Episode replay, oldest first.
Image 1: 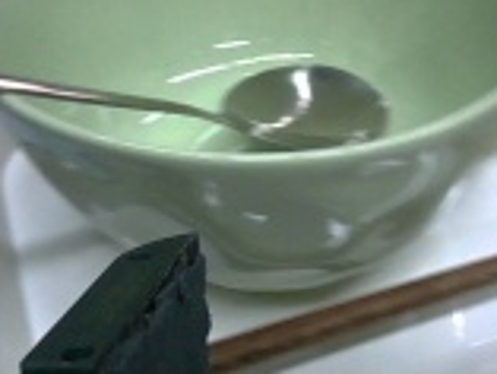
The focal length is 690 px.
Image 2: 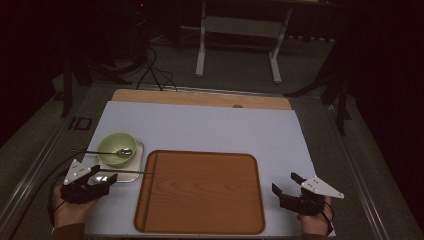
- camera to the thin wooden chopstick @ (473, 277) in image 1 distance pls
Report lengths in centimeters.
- 16.0 centimetres
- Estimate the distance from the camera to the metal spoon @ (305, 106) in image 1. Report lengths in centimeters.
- 18.9 centimetres
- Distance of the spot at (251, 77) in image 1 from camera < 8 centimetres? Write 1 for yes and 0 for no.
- 0
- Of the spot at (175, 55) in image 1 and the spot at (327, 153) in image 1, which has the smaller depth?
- the spot at (327, 153) in image 1
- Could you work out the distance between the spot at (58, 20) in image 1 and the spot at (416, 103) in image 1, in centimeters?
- 9.3 centimetres
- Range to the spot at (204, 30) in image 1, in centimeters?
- 20.4 centimetres
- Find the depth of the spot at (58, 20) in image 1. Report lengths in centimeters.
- 17.5 centimetres
